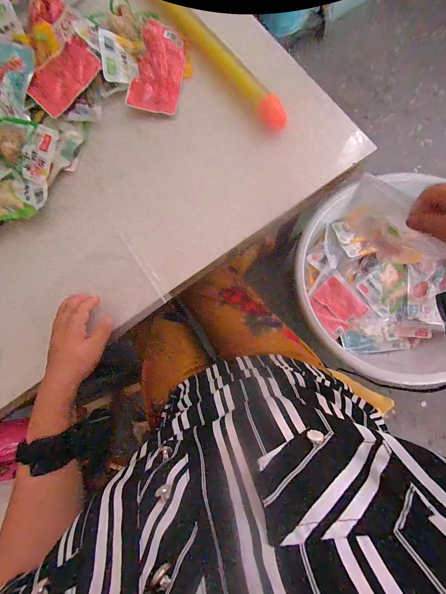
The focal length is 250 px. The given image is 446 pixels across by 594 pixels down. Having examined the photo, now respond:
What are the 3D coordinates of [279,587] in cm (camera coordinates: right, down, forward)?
(2.7, 13.7, 11.6)

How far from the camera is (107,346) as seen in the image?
0.341m

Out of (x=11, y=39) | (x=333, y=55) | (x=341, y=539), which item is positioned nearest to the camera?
(x=341, y=539)

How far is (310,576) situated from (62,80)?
0.610 meters

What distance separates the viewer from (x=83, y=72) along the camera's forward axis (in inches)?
14.97

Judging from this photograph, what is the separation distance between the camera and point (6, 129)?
361 millimetres

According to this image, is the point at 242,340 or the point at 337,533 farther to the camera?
the point at 242,340

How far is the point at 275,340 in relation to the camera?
415 mm

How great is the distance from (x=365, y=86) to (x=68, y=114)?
3.024ft

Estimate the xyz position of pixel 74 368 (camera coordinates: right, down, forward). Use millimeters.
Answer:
(-183, 89, 303)

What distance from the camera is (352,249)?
0.682 meters

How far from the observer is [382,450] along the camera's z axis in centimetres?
15.3

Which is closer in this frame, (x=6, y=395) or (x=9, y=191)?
(x=9, y=191)

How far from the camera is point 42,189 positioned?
37.1 cm

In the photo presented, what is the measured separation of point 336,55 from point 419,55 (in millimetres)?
240

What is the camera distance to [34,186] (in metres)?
0.375

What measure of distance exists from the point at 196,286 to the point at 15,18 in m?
0.482

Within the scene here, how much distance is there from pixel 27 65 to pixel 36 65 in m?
0.012

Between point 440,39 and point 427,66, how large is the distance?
0.058 m

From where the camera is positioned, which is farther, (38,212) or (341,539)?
(38,212)

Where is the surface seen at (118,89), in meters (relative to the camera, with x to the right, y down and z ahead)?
(-0.163, -0.324, 0.383)

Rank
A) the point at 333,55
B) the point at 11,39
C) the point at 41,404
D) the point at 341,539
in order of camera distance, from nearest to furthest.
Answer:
1. the point at 341,539
2. the point at 41,404
3. the point at 11,39
4. the point at 333,55

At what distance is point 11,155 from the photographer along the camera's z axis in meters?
0.364
